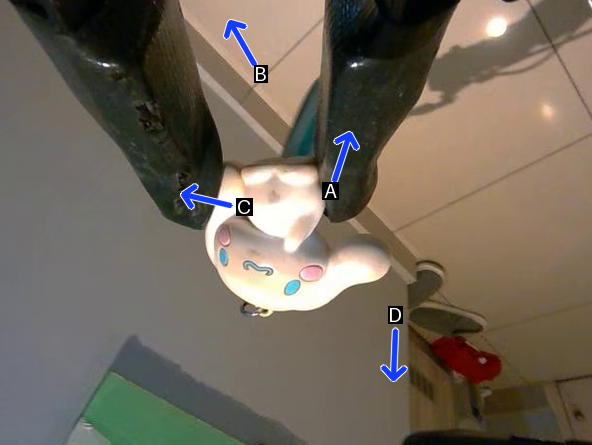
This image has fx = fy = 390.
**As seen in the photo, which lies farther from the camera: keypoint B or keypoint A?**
Keypoint B.

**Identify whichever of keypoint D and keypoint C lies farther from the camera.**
Keypoint D.

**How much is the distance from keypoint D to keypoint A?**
0.886 m.

